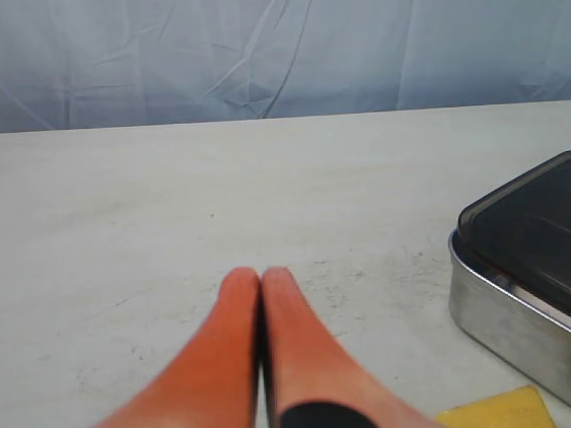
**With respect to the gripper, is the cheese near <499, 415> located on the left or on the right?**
To reach the cheese near <499, 415>, the hand has to go right.

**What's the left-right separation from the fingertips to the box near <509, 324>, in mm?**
To be in line with the box near <509, 324>, the fingertips should slide 156 millimeters right.

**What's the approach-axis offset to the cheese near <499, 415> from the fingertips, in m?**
Measured along the approach axis, the fingertips are short of the cheese near <499, 415> by 0.110 meters.

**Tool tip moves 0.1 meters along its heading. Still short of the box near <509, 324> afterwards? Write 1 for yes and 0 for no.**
1

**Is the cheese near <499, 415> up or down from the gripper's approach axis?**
In the gripper's own frame, pointing straight at the cheese near <499, 415> requires the gripper to move down.

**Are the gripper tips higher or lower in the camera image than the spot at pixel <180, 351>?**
The gripper tips are higher in the camera image.

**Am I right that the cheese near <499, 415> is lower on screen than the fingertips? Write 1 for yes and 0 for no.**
1.

